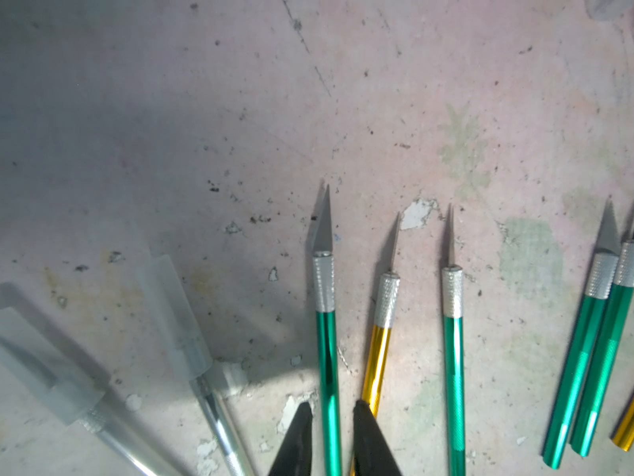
* **the spot at pixel x=131, y=221 depth value (cm):** 9.1
* **Euclidean distance the spot at pixel x=205, y=111 to the spot at pixel x=333, y=365 (cm):** 9.6
* **lens-to-spot at pixel x=58, y=93 distance (cm):** 8.4
* **the spot at pixel x=333, y=365 z-depth (cm):** 10.5
* **lens-to-spot at pixel x=205, y=111 distance (cm):** 8.9
* **the spot at pixel x=372, y=220 depth (from camera) (cm):** 10.2
* **the spot at pixel x=563, y=258 range from camera (cm):** 11.7
